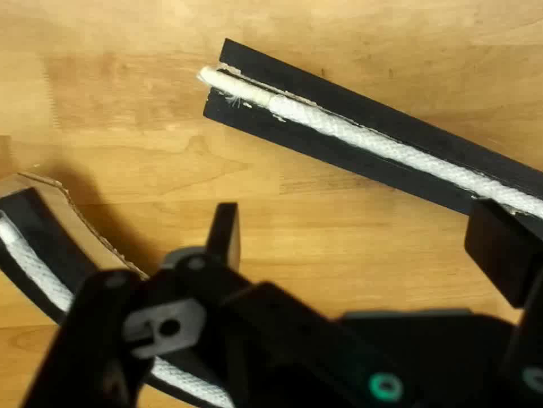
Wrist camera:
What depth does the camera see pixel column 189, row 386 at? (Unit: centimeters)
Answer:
47.0
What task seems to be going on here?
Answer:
You seem to be working with rope laid along straight and curved tracks, perhaps following or handling it.
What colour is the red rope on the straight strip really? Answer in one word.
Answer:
White.
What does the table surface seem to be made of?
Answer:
It seems to be made of light-coloured wood.
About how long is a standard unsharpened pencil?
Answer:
A standard unsharpened pencil is about 19 centimetres long.
